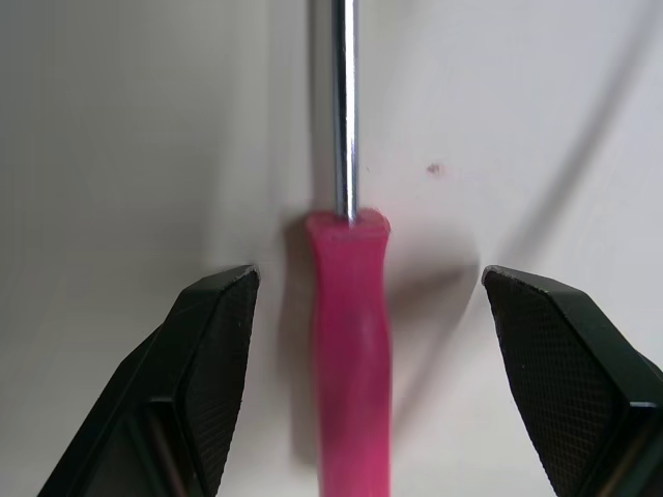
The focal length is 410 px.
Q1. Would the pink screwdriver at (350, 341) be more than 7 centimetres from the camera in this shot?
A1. Yep

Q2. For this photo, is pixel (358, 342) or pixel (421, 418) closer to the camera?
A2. pixel (358, 342)

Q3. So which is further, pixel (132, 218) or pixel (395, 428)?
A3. Looks like pixel (395, 428).

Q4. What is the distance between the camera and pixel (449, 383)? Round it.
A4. About 11 centimetres from the camera.

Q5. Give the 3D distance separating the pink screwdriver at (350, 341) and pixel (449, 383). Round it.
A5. Estimated: 4 centimetres.

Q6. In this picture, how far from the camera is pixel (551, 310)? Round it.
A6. It's 7 centimetres away.

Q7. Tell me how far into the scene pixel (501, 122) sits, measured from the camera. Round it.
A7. Its depth is about 9 centimetres.

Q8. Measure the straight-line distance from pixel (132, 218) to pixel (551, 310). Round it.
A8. Just about 9 centimetres.

